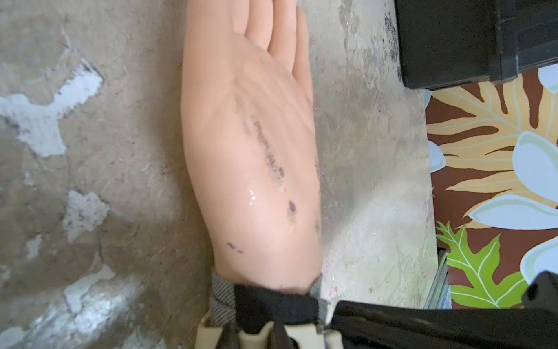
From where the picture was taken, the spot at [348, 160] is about 25.4 cm away.
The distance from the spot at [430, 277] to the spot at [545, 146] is 27.2 cm.
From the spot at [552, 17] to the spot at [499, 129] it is 25.1 cm.
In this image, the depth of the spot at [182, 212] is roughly 11.6 cm.
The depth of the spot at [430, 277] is 49.1 cm.
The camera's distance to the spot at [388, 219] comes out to 33.2 cm.
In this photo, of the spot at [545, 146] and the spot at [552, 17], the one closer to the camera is the spot at [552, 17].
